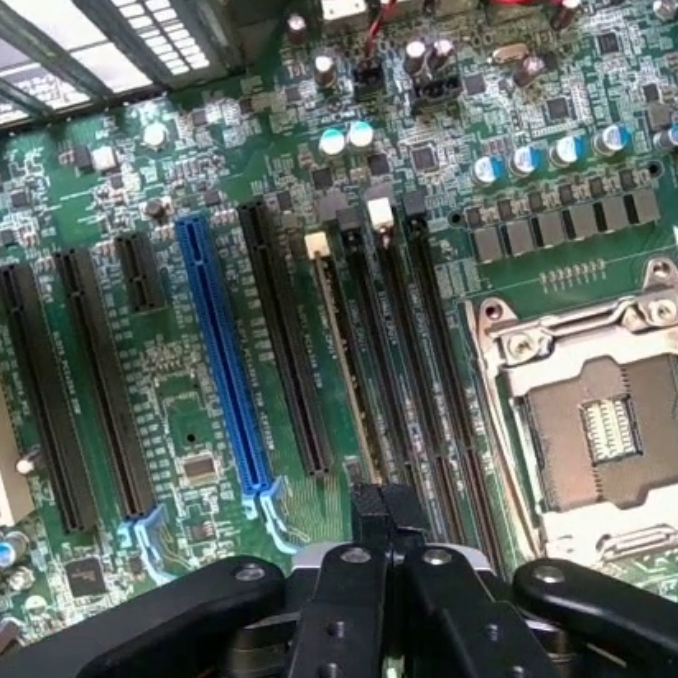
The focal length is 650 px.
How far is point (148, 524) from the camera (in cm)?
20.6
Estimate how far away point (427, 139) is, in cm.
21.2
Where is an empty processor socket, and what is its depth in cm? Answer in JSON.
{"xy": [612, 431], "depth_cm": 21.4}
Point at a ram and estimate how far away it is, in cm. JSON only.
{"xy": [343, 366], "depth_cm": 21.2}
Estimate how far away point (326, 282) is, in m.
0.197
